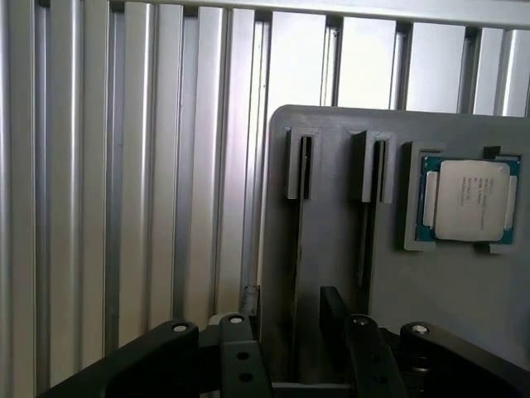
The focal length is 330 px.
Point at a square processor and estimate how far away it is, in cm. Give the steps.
Position in the image: (466, 195)
Endpoints: (420, 198), (514, 202)
Span in pixels = sqrt((514 - 420)^2 + (202 - 198)^2) = 94 px
Actual span ≈ 5.1 cm
Distance from the camera = focal length * actual span / span in pixels = 330 * 5.1 / 94 = 17.9 cm
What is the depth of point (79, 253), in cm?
18.4
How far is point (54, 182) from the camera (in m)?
0.180
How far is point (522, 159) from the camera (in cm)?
17.2
